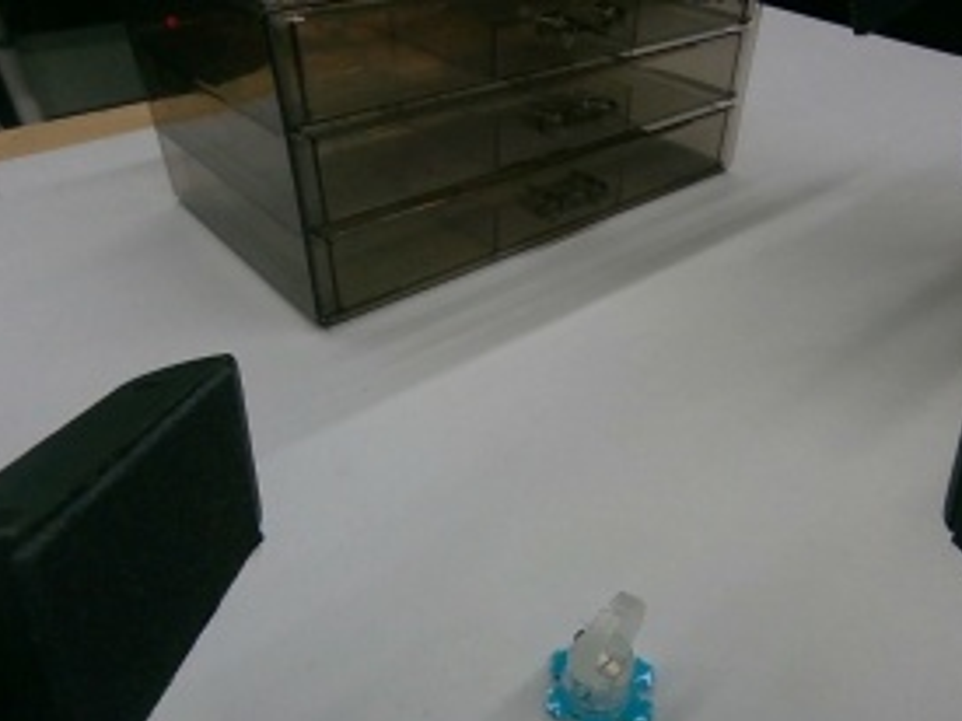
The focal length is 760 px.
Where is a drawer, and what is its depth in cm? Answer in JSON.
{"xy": [372, 166], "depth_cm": 25.3}
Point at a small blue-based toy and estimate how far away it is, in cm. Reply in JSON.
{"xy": [603, 677], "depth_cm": 15.9}
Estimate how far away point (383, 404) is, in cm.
24.6
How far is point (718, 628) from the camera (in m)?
0.187
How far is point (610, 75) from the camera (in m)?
0.303
